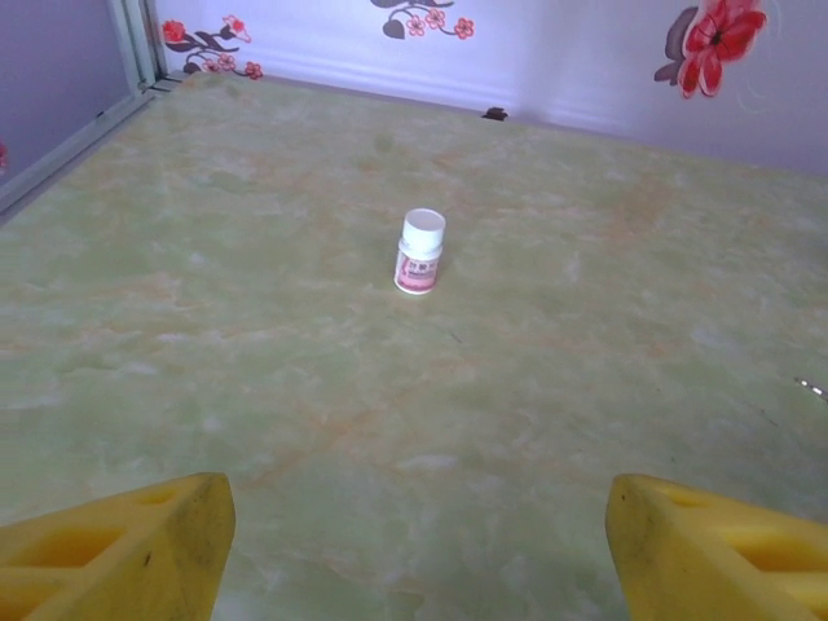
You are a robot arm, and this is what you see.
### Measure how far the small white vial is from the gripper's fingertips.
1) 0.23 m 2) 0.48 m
1

